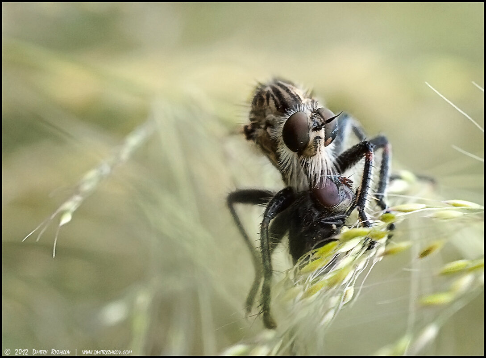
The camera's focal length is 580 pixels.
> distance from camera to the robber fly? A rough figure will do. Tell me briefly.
Its depth is about 4 cm.
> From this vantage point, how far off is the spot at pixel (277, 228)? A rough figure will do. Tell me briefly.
The spot at pixel (277, 228) sits about 3 cm away.
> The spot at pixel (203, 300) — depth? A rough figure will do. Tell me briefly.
It's 4 cm away.
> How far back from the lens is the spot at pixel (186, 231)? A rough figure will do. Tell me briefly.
I'd estimate 4 cm.
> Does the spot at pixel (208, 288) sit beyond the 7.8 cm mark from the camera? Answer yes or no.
No.
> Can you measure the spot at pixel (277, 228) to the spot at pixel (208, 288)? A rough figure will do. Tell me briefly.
~1 cm
